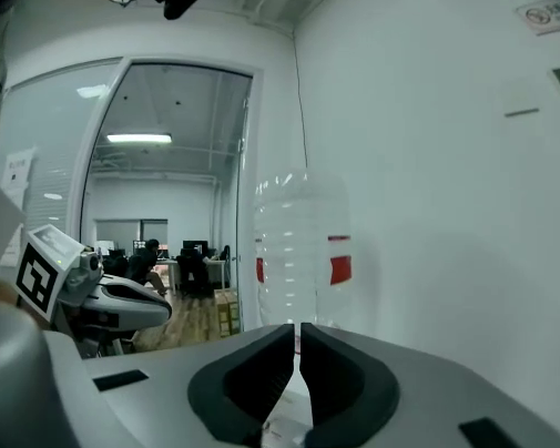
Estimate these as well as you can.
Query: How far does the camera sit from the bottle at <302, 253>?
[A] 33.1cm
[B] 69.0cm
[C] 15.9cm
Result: [A] 33.1cm
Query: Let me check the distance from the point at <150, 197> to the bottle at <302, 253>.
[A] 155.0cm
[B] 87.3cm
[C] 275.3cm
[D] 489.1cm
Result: [D] 489.1cm
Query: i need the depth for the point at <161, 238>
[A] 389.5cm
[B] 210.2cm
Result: [A] 389.5cm
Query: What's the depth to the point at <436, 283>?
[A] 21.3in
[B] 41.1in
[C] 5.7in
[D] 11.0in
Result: [D] 11.0in
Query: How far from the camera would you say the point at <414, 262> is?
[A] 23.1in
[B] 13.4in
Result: [B] 13.4in
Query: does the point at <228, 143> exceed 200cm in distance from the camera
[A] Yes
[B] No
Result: [A] Yes
